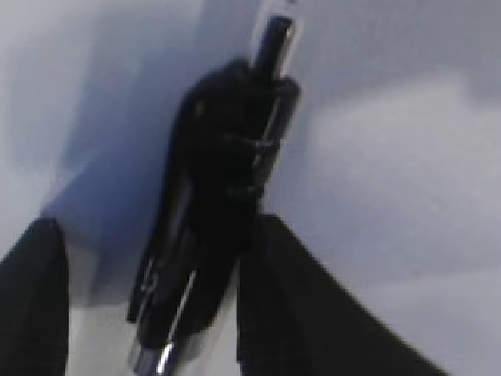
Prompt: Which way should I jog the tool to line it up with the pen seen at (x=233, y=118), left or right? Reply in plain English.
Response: My answer: right.

